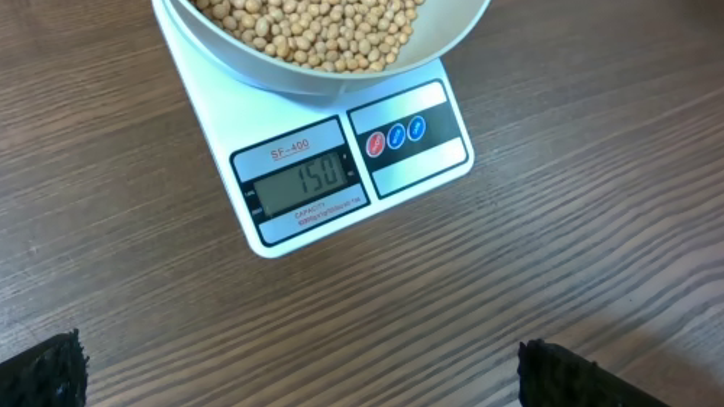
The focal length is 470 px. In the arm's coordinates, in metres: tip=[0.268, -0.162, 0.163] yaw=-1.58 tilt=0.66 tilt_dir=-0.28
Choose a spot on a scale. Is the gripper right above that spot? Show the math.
Scale: at (323, 160)
Spot straight below the gripper: (247, 311)
Offset right in the image ≈ 0.038 m
Offset up in the image ≈ 0.084 m
Image right, in the arm's axes = (cos(yaw), sin(yaw)) = (cos(-1.58), sin(-1.58)) = (-0.009, -1.000)
Image up, in the arm's axes = (-sin(yaw), cos(yaw)) = (1.000, -0.009)
Move = offset right × image right + offset up × image up = 0.038 × (-0.009, -1.000) + 0.084 × (1.000, -0.009) = (0.084, -0.039) m
New position = tip + move = (0.268, -0.162) + (0.084, -0.039) = (0.352, -0.201) m
Distance to move = √(0.084² + (-0.039)²) = 0.093 m
Lined up (within 0.02 m)? 0.093 ≥ 0.02, so no
